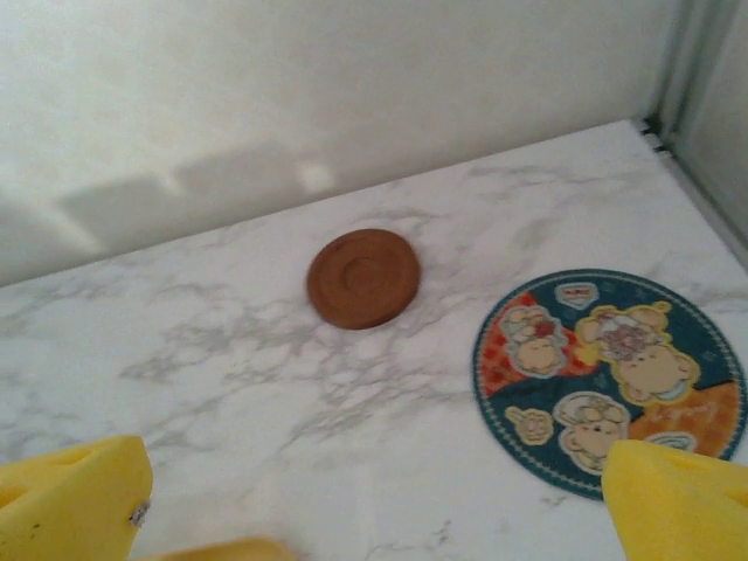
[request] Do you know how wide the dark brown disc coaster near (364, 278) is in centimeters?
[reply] 10.7 centimetres
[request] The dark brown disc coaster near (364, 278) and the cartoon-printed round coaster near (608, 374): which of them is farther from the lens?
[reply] the dark brown disc coaster
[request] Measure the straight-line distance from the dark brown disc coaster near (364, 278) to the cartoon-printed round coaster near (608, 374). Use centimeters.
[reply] 21.7 centimetres
